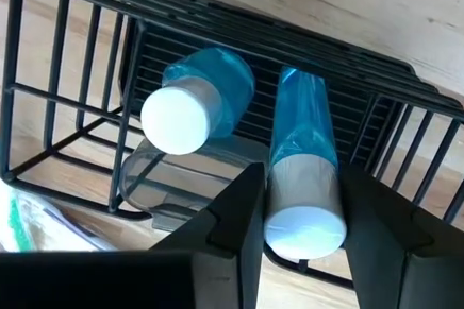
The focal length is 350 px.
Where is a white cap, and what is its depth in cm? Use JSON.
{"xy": [180, 110], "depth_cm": 11.1}
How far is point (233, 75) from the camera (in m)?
0.148
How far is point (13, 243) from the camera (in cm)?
23.6
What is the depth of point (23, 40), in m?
0.200
